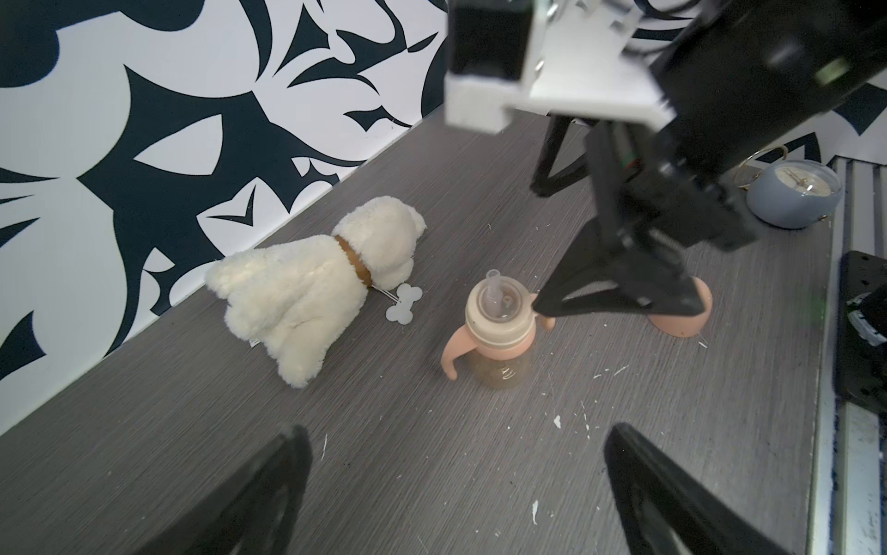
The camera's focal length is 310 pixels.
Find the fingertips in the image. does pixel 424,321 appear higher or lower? Pixel 424,321 is higher in the image.
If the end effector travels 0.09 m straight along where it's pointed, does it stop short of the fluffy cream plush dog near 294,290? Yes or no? Yes.
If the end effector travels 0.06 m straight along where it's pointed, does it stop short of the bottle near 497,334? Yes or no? Yes.
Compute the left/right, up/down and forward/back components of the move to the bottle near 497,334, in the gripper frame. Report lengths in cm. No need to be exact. In the end effector's own frame, reaching the bottle near 497,334 takes a move of 4 cm to the right, 7 cm down and 14 cm forward.
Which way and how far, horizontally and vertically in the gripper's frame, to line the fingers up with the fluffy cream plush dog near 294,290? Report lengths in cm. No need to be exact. Shift 16 cm to the left and 8 cm down.
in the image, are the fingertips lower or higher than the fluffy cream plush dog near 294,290 The fingertips are lower in the image.
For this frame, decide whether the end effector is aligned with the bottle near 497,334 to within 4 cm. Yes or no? No.
